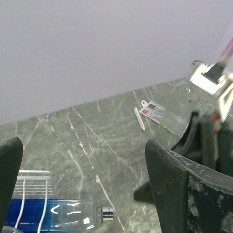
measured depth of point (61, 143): 58.9 centimeters
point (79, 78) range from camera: 65.9 centimeters
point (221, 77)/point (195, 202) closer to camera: Point (195, 202)
